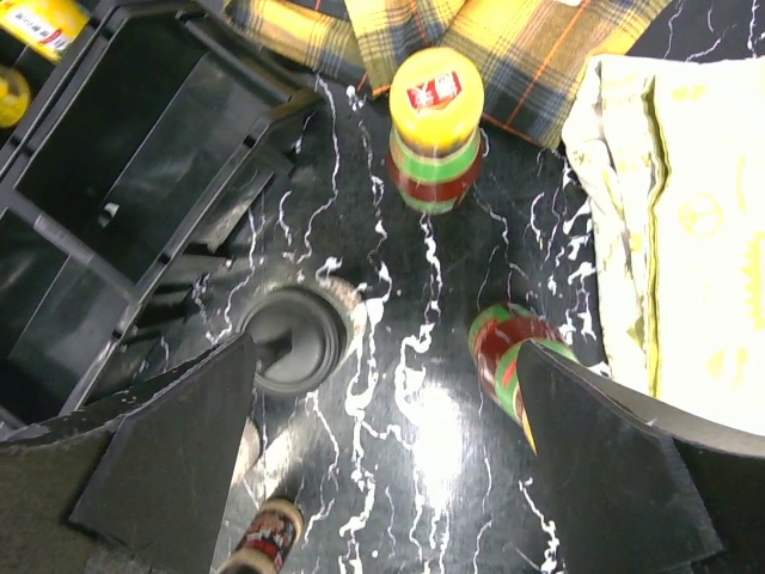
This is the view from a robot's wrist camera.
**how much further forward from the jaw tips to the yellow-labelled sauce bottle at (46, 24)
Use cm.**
24.3 centimetres.

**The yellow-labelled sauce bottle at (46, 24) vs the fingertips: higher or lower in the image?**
Higher.

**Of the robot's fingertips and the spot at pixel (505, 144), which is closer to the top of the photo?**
The spot at pixel (505, 144).

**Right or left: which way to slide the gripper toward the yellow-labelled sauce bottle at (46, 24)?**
Left.

